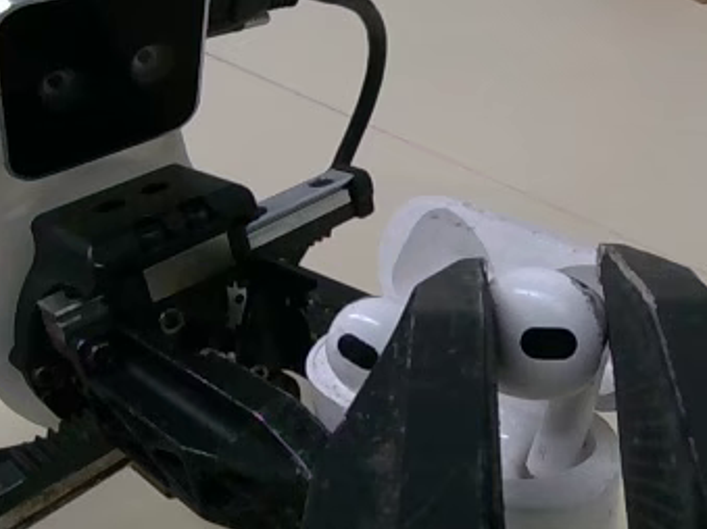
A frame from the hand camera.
Need depth of the point at [80, 400] from the camera. Measure in cm. Use a full sentence.

In this image, the depth of the point at [80, 400] is roughly 17.9 cm.

depth of the point at [445, 298]
Measure in cm. Use a full sentence.

The point at [445, 298] appears at a camera distance of 8.5 cm.

camera to the point at [507, 186] distance pls
Measure in cm. Use a full sentence.

The point at [507, 186] lies at roughly 40.8 cm from the camera.

What's the depth of the point at [486, 217] in this frame in cm? Use a full sentence.

The point at [486, 217] appears at a camera distance of 12.3 cm.

Which lies at a shorter distance from the camera: the point at [19, 319] or the point at [109, 407]? Use a full sentence.

Between the point at [19, 319] and the point at [109, 407], the one that comes first in depth is the point at [109, 407].

